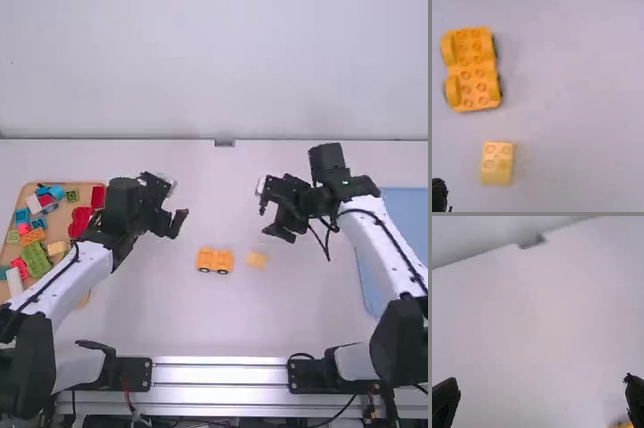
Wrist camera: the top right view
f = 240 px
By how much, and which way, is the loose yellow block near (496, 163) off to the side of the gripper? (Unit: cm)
Roughly 6.8 cm left.

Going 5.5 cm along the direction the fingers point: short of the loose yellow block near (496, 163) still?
Yes

